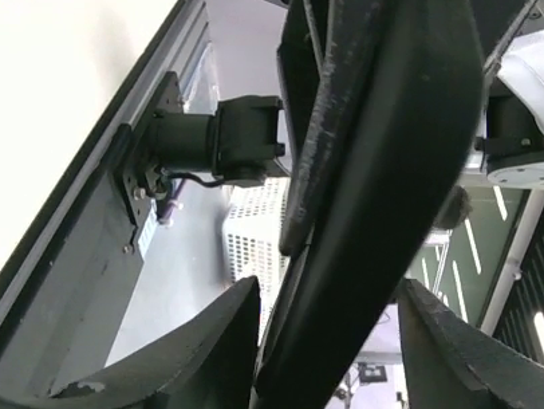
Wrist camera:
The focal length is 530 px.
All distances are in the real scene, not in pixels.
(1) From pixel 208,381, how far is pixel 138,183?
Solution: 455 millimeters
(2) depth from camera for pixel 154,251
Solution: 598 millimeters
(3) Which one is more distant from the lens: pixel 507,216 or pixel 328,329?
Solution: pixel 507,216
